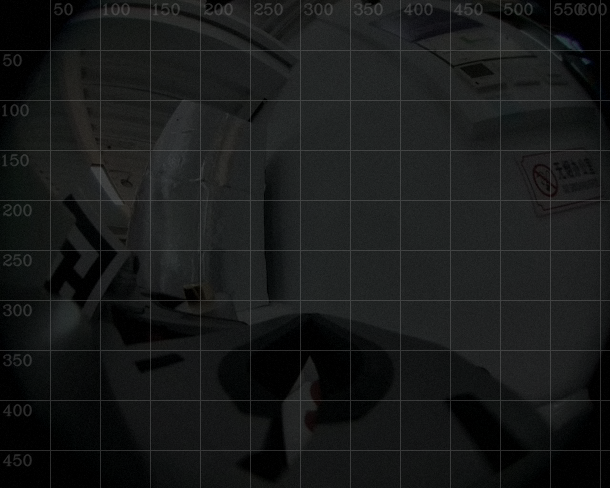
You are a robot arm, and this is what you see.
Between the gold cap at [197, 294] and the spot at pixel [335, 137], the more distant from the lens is the spot at pixel [335, 137].
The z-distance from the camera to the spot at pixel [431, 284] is 20 cm.
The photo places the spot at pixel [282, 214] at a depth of 51 cm.
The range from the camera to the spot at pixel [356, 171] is 32 cm.
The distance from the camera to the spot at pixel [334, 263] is 35 cm.
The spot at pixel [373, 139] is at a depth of 29 cm.
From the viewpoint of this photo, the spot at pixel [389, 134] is 26 cm away.
